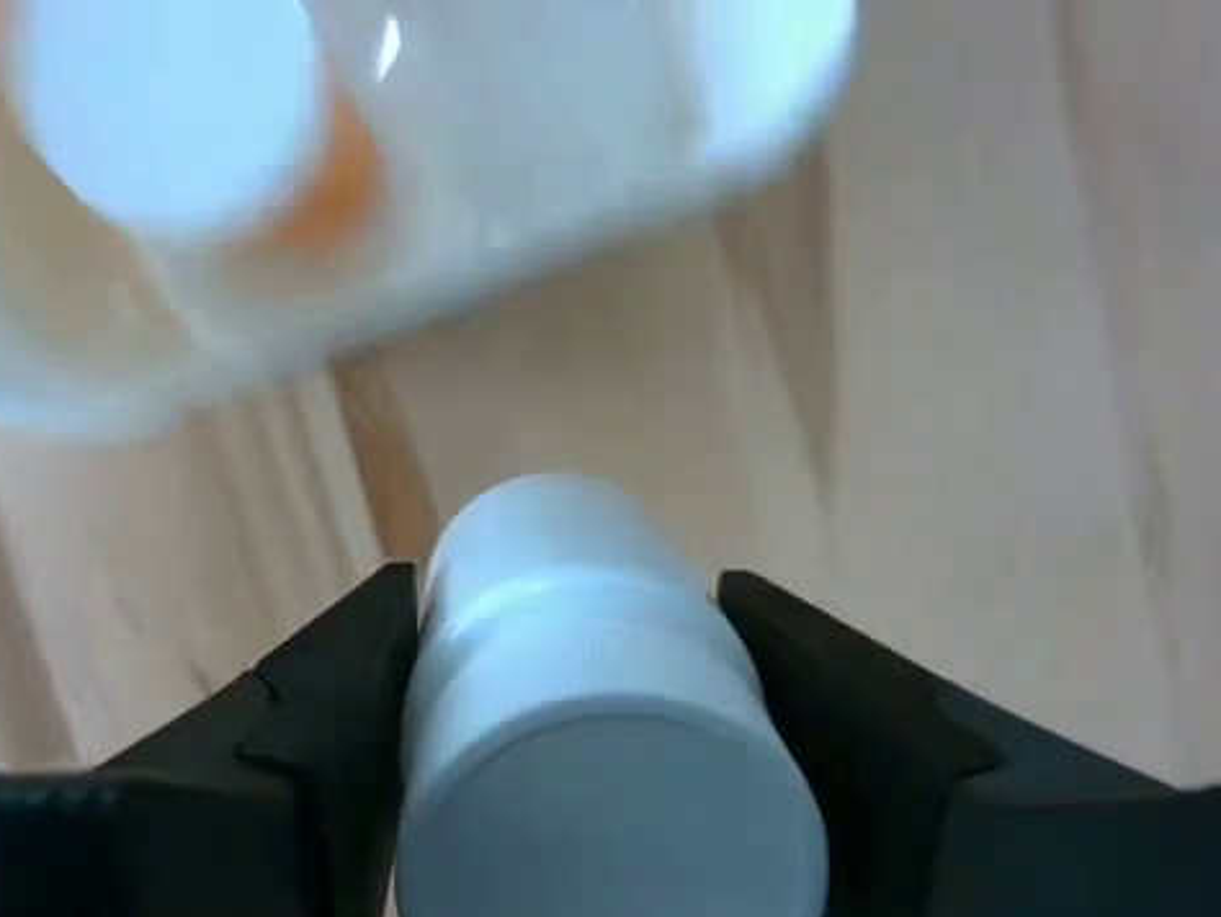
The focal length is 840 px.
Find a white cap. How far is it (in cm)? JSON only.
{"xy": [611, 810], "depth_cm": 6.8}
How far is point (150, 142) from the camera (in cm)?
12.5
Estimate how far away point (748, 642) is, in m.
0.09
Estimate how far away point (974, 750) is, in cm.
6.3
